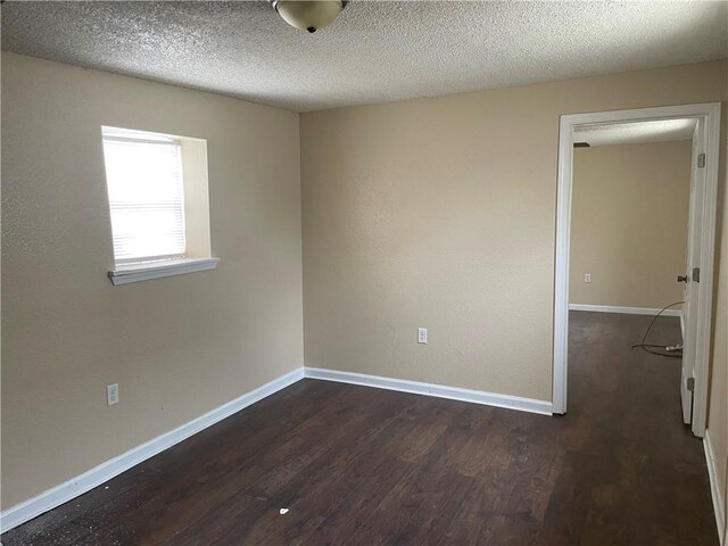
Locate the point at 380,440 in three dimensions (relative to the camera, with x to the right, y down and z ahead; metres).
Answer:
(0.10, 1.05, 3.23)

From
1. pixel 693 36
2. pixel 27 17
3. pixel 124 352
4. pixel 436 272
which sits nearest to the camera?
pixel 27 17

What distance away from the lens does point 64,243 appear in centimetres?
261

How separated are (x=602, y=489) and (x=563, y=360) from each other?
1.05 m

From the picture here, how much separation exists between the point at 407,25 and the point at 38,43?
5.31 ft

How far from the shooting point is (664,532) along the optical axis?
227 cm

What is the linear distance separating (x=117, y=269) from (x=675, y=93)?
133 inches

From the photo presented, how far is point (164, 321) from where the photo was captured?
316 centimetres

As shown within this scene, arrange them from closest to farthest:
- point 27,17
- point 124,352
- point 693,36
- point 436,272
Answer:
point 27,17
point 693,36
point 124,352
point 436,272

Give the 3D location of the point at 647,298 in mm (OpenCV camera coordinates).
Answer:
(3759, 339, 6867)

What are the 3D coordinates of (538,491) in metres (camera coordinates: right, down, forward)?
(0.88, 1.11, 2.62)

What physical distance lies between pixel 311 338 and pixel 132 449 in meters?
1.79

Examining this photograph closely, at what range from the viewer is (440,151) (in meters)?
3.78

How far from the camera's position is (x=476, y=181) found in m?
3.68

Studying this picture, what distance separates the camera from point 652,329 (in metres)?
6.04

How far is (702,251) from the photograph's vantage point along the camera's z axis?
3.03m

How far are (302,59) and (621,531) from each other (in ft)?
8.90

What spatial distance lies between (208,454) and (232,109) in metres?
2.27

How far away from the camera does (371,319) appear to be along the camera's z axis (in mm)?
4203

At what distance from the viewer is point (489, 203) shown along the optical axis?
12.0 feet

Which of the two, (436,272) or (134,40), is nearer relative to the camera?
(134,40)

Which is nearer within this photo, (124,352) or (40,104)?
(40,104)
